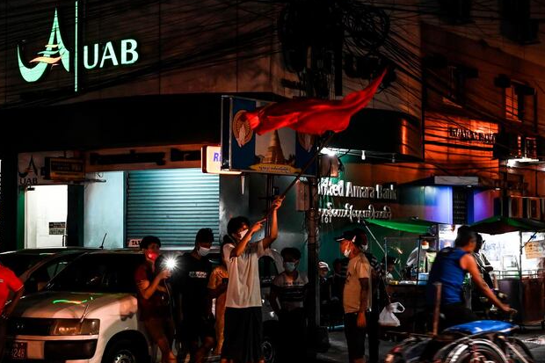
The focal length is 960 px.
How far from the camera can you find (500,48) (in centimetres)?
2958

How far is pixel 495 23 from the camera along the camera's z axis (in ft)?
96.1

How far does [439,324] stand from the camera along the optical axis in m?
9.42

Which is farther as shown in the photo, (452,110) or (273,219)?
(452,110)

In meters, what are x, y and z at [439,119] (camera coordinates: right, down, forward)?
(4.58, -1.69, 26.30)

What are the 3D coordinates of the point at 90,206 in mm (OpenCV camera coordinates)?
(-4185, 565, 22038)

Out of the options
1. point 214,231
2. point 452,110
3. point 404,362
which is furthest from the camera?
point 452,110

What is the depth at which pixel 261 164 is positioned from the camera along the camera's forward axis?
56.8ft

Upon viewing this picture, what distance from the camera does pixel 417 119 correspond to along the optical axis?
2360 cm

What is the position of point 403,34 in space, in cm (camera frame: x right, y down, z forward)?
(325, -366, 2390)

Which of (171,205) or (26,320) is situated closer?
(26,320)

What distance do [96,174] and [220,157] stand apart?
5459 mm

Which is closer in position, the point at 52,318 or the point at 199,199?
the point at 52,318

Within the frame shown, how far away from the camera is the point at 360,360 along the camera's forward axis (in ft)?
35.4

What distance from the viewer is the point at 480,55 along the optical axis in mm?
28507

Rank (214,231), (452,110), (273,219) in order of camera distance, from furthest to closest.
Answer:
(452,110) > (214,231) > (273,219)

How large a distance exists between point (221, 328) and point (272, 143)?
6892mm

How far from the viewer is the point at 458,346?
28.6 ft

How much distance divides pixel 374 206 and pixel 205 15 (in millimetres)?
7034

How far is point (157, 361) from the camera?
11669 mm

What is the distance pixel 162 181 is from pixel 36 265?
7.67 metres

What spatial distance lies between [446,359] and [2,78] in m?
16.2

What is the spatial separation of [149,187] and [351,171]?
4967 millimetres
